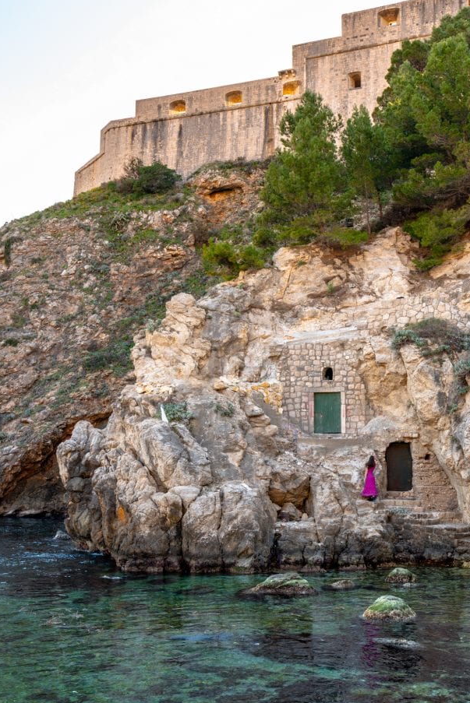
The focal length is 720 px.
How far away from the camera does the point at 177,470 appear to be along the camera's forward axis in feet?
47.9

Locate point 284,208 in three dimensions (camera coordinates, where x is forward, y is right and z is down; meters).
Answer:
(21.21, 1.44, -4.21)

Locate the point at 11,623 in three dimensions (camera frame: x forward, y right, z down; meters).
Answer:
(10.24, -3.15, 3.83)

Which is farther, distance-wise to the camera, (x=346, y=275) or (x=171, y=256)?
(x=171, y=256)

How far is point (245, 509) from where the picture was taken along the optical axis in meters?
14.1

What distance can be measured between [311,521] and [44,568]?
570 centimetres

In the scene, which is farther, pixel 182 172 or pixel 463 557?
pixel 182 172

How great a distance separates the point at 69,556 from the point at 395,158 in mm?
14260

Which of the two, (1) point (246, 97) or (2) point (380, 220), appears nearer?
(2) point (380, 220)

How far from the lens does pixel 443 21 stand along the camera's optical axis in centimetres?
2417

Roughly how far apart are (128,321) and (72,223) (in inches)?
346

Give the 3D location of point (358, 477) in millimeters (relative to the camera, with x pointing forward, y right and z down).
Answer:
(16622, 2823, 2894)

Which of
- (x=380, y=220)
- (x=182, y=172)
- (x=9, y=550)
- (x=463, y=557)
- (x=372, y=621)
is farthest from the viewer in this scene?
(x=182, y=172)

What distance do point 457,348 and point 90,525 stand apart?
9639 millimetres

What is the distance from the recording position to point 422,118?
62.0ft

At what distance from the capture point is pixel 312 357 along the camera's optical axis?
727 inches

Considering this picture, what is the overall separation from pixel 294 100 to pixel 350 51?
3.81 metres

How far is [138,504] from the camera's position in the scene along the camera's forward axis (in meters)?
14.4

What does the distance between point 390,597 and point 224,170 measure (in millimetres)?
28805

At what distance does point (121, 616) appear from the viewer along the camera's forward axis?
10.6 m

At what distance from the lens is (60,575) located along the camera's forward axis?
14.4 m

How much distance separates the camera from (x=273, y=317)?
1985 cm

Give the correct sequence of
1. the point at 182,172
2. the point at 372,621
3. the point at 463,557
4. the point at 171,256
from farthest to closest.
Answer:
the point at 182,172, the point at 171,256, the point at 463,557, the point at 372,621
